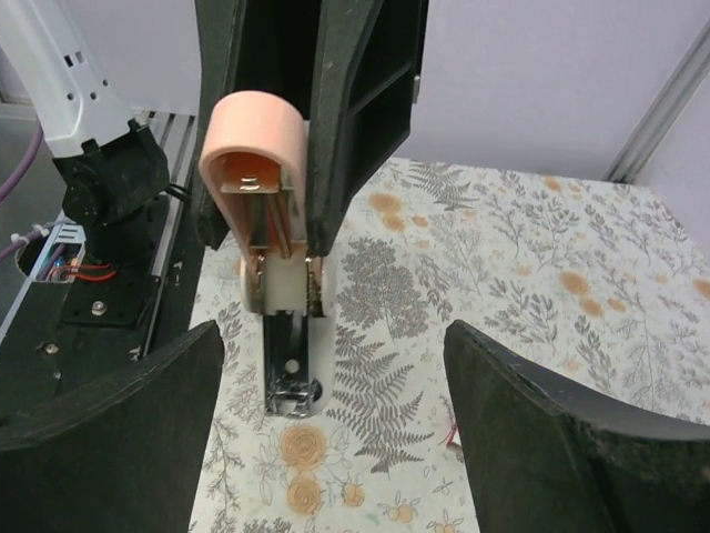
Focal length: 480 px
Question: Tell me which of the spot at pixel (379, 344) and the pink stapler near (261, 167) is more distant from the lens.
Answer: spot at pixel (379, 344)

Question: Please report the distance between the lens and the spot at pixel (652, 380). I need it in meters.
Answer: 0.532

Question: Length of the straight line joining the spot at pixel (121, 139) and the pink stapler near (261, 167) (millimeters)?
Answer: 362

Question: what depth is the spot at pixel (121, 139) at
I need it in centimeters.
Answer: 40.7

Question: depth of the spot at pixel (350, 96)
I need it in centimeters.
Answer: 13.1

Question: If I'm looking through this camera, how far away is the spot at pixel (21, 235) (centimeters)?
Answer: 50.8

